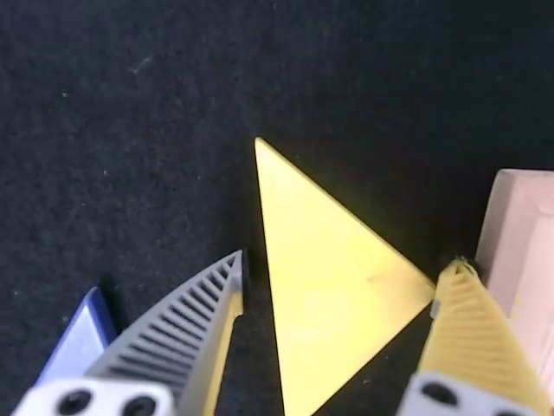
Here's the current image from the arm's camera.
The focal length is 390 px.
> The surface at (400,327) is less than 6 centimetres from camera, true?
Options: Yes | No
No
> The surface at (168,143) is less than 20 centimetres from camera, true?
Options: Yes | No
Yes
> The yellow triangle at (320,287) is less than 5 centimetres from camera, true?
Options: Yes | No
No
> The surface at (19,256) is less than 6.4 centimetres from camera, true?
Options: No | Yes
No
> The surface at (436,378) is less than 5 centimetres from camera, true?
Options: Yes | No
No
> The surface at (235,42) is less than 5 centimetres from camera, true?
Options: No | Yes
No
